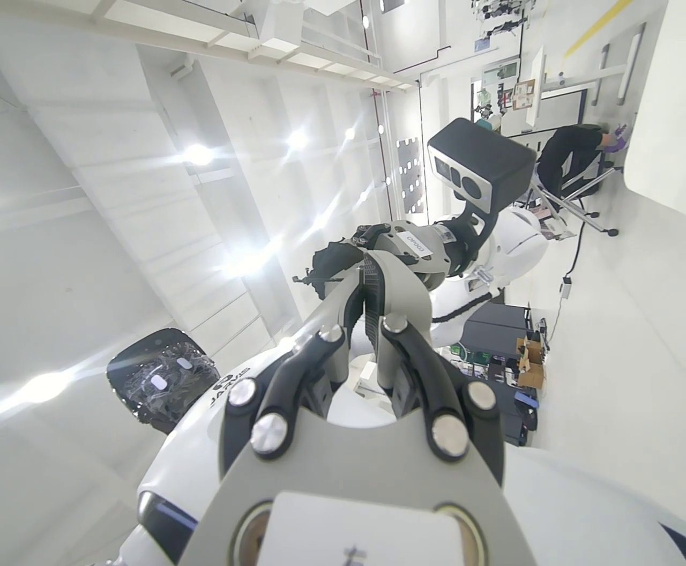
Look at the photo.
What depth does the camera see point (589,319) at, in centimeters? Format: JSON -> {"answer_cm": 223.6}
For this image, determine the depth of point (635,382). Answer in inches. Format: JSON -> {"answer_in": 60.4}
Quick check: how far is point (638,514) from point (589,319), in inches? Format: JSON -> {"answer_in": 108.7}
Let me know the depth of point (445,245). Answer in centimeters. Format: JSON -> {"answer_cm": 23.2}
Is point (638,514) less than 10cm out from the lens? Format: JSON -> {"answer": false}
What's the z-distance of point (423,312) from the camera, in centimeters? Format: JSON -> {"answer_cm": 9.8}
